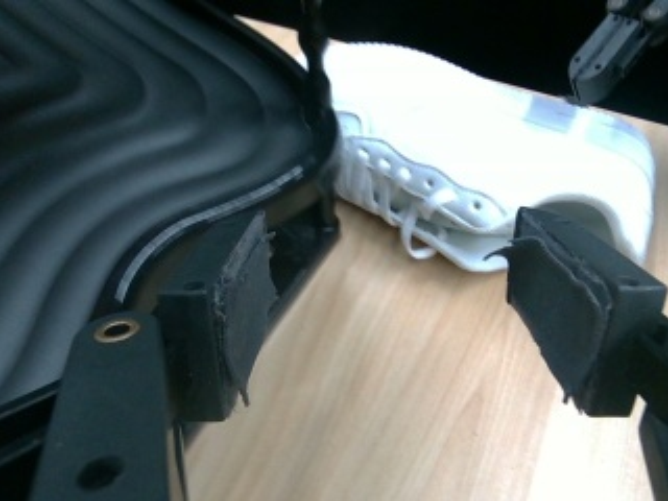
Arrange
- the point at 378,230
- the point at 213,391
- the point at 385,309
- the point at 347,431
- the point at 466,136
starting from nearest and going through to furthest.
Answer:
the point at 213,391 → the point at 347,431 → the point at 466,136 → the point at 385,309 → the point at 378,230

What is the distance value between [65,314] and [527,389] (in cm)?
23.2

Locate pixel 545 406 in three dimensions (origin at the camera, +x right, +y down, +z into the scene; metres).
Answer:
(0.119, 0.087, 0.247)

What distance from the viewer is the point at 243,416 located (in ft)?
0.82

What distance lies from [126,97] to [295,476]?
207 millimetres

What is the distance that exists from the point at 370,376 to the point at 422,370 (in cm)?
3.1

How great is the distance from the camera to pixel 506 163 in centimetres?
25.2

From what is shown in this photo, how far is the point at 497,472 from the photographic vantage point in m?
0.23

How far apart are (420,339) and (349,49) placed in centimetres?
19.3

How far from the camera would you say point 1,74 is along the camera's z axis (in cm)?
20.3

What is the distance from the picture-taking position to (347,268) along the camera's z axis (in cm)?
31.1

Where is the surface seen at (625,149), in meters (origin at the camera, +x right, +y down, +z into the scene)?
(0.179, -0.062, 0.267)

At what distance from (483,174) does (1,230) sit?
0.23 m

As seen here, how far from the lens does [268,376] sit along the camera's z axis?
10.36 inches

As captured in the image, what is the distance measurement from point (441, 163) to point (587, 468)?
0.18 m

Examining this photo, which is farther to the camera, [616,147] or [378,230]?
[378,230]

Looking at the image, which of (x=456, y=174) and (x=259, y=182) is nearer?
(x=259, y=182)

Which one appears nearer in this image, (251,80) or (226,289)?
(226,289)

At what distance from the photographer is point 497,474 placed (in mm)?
225

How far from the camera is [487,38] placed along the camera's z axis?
0.80 meters

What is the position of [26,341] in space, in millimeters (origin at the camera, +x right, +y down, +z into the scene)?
(-107, 32, 162)

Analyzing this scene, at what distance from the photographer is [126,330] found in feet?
0.25

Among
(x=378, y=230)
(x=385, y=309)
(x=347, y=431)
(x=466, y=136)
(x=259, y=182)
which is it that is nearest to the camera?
(x=259, y=182)
